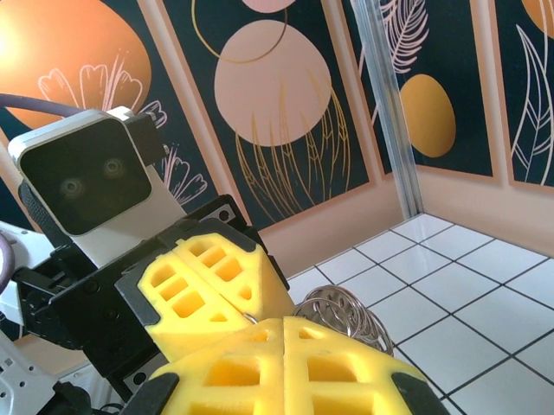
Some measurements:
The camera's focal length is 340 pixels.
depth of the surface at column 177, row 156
Approximately 69.6 centimeters.
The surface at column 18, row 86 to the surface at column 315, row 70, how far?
Close to 56.0 centimeters.
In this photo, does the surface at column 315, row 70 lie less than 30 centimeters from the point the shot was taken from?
No.
